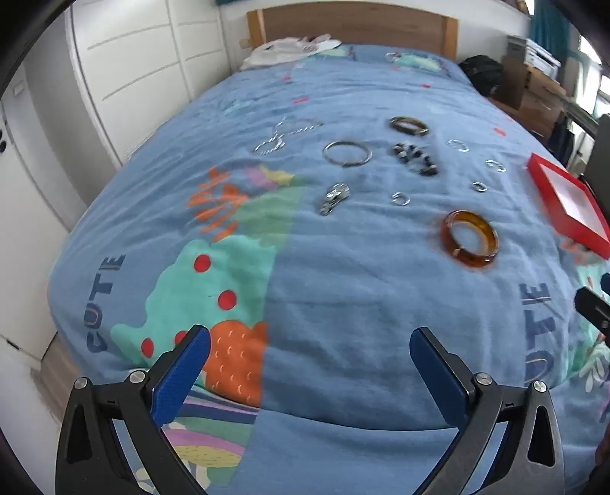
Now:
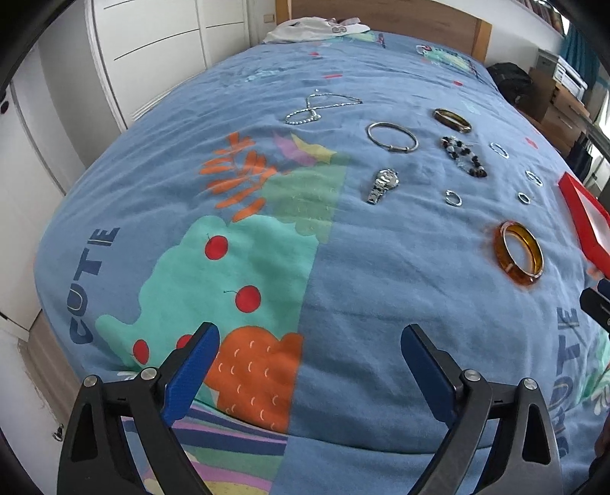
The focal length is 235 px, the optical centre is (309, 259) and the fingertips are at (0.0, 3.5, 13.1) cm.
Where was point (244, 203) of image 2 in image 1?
[222, 227]
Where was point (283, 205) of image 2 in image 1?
[251, 225]
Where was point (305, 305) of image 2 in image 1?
[267, 300]
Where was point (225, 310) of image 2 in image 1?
[210, 309]
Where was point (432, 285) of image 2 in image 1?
[373, 275]
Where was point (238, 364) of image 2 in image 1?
[220, 349]
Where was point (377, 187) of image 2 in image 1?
[328, 200]
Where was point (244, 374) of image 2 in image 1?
[225, 356]
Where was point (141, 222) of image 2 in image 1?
[143, 248]
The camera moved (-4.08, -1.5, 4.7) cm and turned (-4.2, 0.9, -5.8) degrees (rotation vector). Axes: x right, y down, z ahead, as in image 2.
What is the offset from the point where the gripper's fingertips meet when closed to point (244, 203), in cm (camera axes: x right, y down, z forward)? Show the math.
Match in image 1: (222, 227)
Lens distortion: too large to triangulate
Estimated depth ≈ 21.1 cm
Right of the camera ≈ -6.1 cm
Down from the camera ≈ -5.3 cm
From the fingertips = (right, down, depth) − fingertips = (-6.1, -5.3, 21.1) − (0.0, 3.5, 13.1) = (-6.1, -8.8, 8.0) cm
Would closing now pinch that exact spot? no
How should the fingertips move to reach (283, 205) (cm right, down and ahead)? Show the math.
Match in image 1: (251, 225)
Lens distortion: small
Without the rotation = (251, 225) rotated by (4.2, -0.9, 5.8) degrees = (251, 201)
Shift in x = 251 − 283 = -32 px
Pixels from centre = 251 − 309 = -58 px
Depth = (focal length × move right − pixels from centre × move ahead) ÷ shift = (235 × (-4.08) − (-58) × 4.7) ÷ (-32) = (-958.8 − (-272.6)) ÷ (-32) = -686.2 ÷ (-32) = 21.4 cm
Right of the camera ≈ -2.5 cm
Down from the camera ≈ -5.0 cm
From the fingertips = (right, down, depth) − fingertips = (-2.5, -5.0, 21.4) − (0.0, 3.5, 13.1) = (-2.5, -8.5, 8.3) cm
Would closing now pinch that exact spot? no
